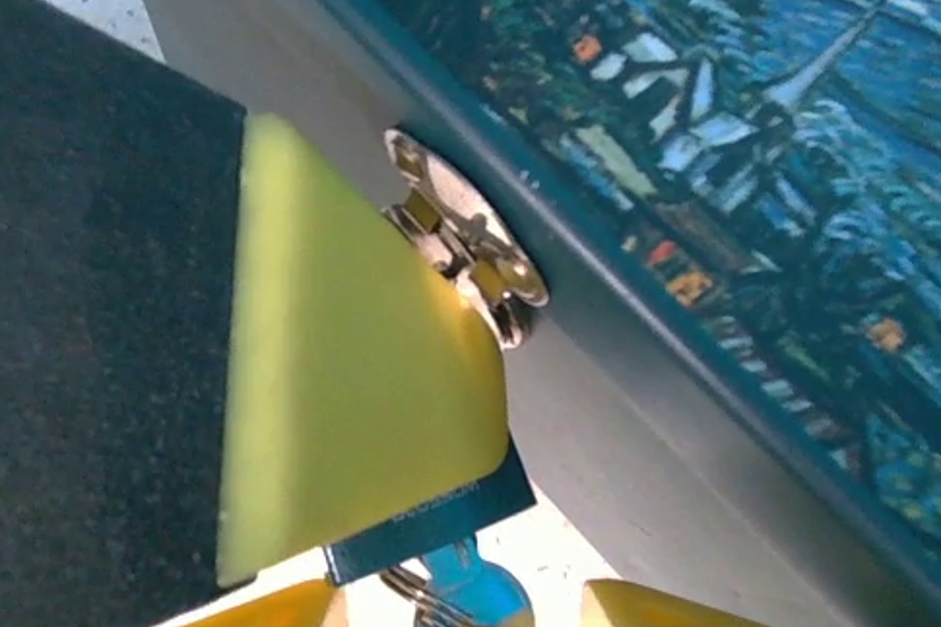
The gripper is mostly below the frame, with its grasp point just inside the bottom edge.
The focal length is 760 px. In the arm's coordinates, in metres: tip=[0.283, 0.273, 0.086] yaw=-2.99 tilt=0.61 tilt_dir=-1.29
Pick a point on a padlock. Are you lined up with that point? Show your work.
Padlock: at (427, 532)
Going straight down, the gripper lands at: (495, 540)
Offset right in the picture ≈ -0.002 m
Offset up in the picture ≈ 0.011 m
Picture right, in the arm's axes = (cos(yaw), sin(yaw)) = (cos(-2.99), sin(-2.99)) = (-0.989, -0.151)
Picture up, in the arm's axes = (-sin(yaw), cos(yaw)) = (0.151, -0.989)
Move = offset right × picture right + offset up × picture up = -0.002 × (-0.989, -0.151) + 0.011 × (0.151, -0.989) = (0.004, -0.011) m
New position = tip + move = (0.283, 0.273) + (0.004, -0.011) = (0.287, 0.262) m
Distance to move = √(0.004² + (-0.011)²) = 0.012 m
Lined up (within 0.02 m)? 0.012 < 0.02, so yes
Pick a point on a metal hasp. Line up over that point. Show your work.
Metal hasp: at (460, 249)
Going straight down, the gripper lands at: (495, 540)
Offset right in the picture ≈ 0.001 m
Offset up in the picture ≈ 0.042 m
Picture right, in the arm's axes = (cos(yaw), sin(yaw)) = (cos(-2.99), sin(-2.99)) = (-0.989, -0.151)
Picture up, in the arm's axes = (-sin(yaw), cos(yaw)) = (0.151, -0.989)
Move = offset right × picture right + offset up × picture up = 0.001 × (-0.989, -0.151) + 0.042 × (0.151, -0.989) = (0.005, -0.042) m
New position = tip + move = (0.283, 0.273) + (0.005, -0.042) = (0.288, 0.231) m
Distance to move = √(0.005² + (-0.042)²) = 0.042 m
Lined up before the move (within 0.02 m)? 0.042 ≥ 0.02, so no
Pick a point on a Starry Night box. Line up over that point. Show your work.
Starry Night box: at (800, 152)
Going straight down, the gripper lands at: (495, 540)
Offset right in the picture ≈ 0.037 m
Offset up in the picture ≈ 0.050 m
Picture right, in the arm's axes = (cos(yaw), sin(yaw)) = (cos(-2.99), sin(-2.99)) = (-0.989, -0.151)
Picture up, in the arm's axes = (-sin(yaw), cos(yaw)) = (0.151, -0.989)
Move = offset right × picture right + offset up × picture up = 0.037 × (-0.989, -0.151) + 0.050 × (0.151, -0.989) = (-0.029, -0.055) m
New position = tip + move = (0.283, 0.273) + (-0.029, -0.055) = (0.254, 0.218) m
Distance to move = √((-0.029)² + (-0.055)²) = 0.062 m
Lined up before the move (within 0.02 m)? 0.062 ≥ 0.02, so no
